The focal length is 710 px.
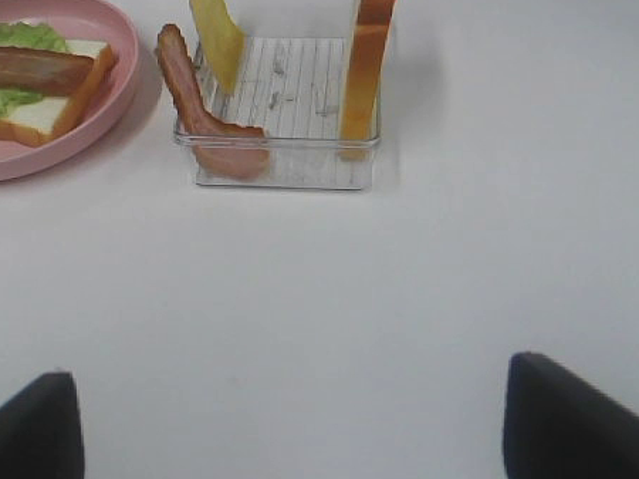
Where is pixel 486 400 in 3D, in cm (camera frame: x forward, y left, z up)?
(38.1, -8.7, -8.4)

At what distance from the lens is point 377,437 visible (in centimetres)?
36.8

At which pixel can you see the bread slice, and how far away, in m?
[374,31], 0.419 m

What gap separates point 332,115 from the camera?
52.6cm

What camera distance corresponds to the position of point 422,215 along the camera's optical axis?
1.523 ft

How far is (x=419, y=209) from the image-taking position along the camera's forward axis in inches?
18.41

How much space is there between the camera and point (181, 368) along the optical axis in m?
0.392

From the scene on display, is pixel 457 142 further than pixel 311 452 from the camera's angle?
Yes

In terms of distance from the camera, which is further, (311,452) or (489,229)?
(489,229)

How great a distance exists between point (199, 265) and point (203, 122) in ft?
0.307

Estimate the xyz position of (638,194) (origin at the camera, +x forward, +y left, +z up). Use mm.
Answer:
(475, -206, 30)

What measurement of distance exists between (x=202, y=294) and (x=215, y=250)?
0.034 meters

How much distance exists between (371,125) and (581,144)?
0.500 feet

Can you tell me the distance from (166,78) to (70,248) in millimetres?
124

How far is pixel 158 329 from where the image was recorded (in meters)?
0.409

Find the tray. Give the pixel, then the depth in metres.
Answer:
[281,83], 0.551 metres

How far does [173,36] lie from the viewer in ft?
1.444

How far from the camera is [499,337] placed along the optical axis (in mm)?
405

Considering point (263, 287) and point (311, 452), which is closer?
point (311, 452)
